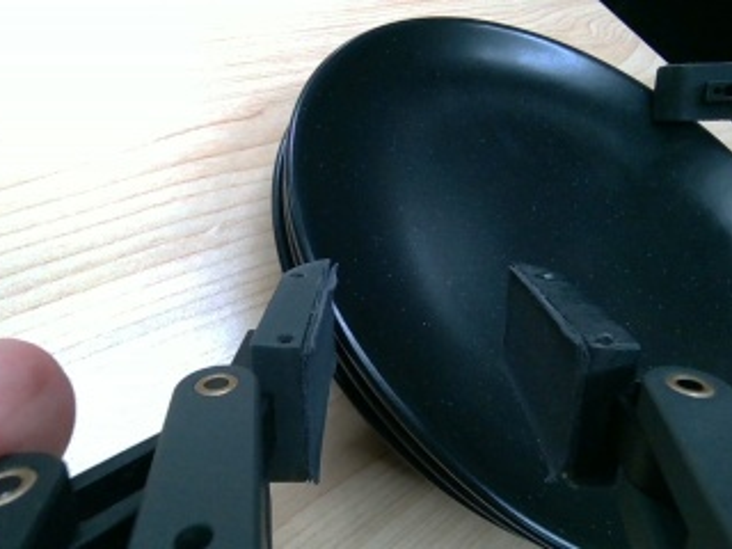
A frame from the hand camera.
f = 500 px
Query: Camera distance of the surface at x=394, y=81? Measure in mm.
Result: 193 millimetres
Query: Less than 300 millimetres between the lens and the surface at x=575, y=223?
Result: yes
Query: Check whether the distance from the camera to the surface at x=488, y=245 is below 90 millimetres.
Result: no
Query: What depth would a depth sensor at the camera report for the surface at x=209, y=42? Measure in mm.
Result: 221 millimetres
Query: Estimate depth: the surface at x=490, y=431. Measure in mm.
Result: 140 millimetres
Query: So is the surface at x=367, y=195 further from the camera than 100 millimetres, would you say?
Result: yes
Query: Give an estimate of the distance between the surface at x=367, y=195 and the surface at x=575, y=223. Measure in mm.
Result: 98 millimetres
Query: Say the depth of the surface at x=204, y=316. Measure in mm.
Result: 155 millimetres
